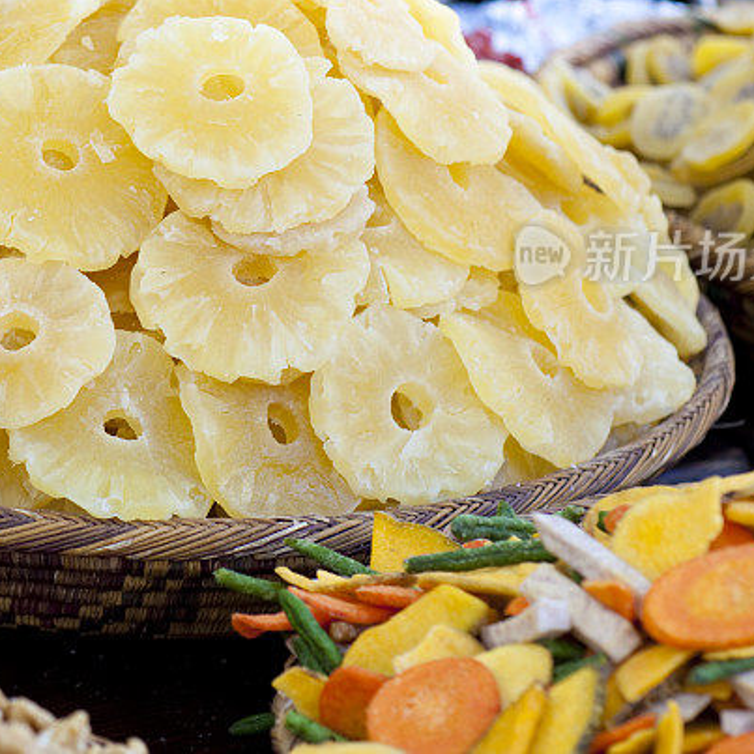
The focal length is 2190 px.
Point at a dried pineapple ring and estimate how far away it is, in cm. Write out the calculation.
Location: (244, 302)
Edges: (130, 287), (352, 313)
Apparent size = sqrt((352 - 130)^2 + (313 - 287)^2) = 224 px
Actual size: about 8.1 cm
Depth = focal length * actual size / apparent size = 2190 * 8.1 / 224 = 79.2 cm
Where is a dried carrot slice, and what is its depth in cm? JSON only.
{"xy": [738, 595], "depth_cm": 63.6}
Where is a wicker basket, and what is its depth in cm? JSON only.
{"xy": [43, 539], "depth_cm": 72.3}
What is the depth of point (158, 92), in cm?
80.8
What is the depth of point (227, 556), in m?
0.73
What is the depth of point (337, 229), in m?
0.81
